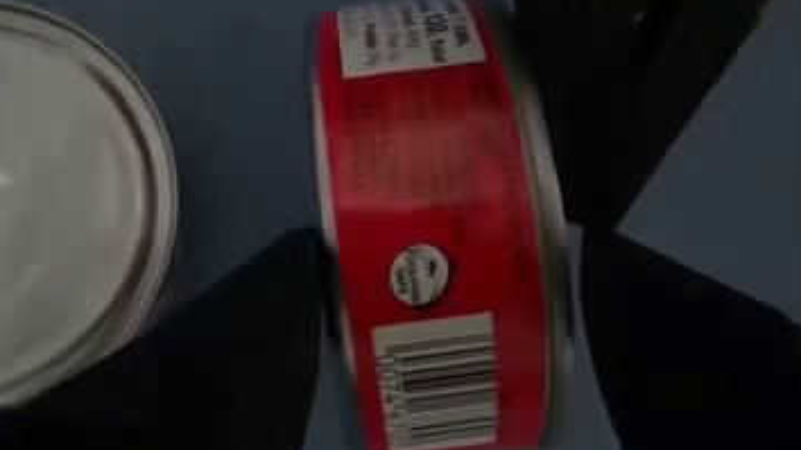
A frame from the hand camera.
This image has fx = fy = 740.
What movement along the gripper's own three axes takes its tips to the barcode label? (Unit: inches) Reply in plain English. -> For the jaws to reach the barcode label, they need to travel 0.1 inches left, 0.5 inches down and 0.5 inches back.
